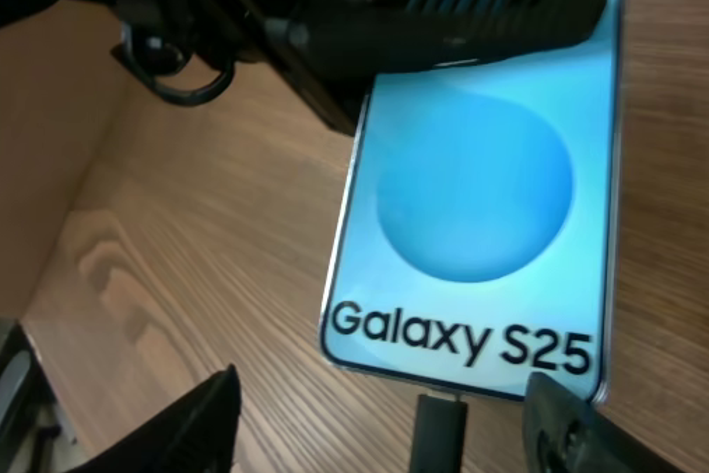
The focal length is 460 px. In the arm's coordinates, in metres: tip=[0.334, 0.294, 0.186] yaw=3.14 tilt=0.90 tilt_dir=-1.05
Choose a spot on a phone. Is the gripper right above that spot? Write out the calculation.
Phone: pixel (469, 298)
Spot straight below the gripper: (413, 391)
Offset right in the picture ≈ 0.014 m
Offset up in the picture ≈ 0.021 m
Picture right, in the arm's axes = (cos(yaw), sin(yaw)) = (cos(3.14), sin(3.14)) = (-1.000, 0.002)
Picture up, in the arm's axes = (-sin(yaw), cos(yaw)) = (-0.002, -1.000)
Move = offset right · picture right + offset up · picture up = 0.014 · (-1.000, 0.002) + 0.021 · (-0.002, -1.000) = (-0.014, -0.021) m
Target = tip + move = (0.334, 0.294) + (-0.014, -0.021) = (0.320, 0.273) m
Distance to move = √((-0.014)² + (-0.021)²) = 0.025 m
Lined up (within 0.02 m)? 0.025 ≥ 0.02, so no
